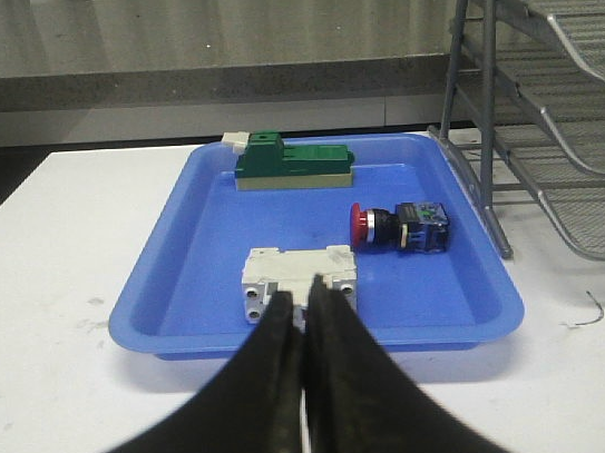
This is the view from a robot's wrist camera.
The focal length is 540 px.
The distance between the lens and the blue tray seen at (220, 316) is 38.8 cm.
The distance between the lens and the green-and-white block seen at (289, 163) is 53.9 cm.
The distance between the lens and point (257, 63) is 63.9 cm.
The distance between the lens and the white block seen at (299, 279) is 36.2 cm.
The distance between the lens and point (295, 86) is 64.7 cm.
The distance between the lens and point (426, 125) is 67.8 cm.
